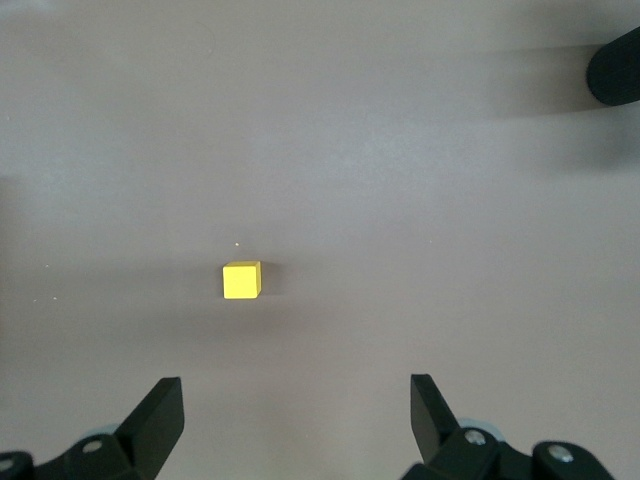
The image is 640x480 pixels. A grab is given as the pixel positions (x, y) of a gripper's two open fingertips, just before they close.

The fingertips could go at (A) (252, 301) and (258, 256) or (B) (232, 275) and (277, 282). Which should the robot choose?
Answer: A

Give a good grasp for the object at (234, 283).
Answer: [[222, 278], [266, 278]]

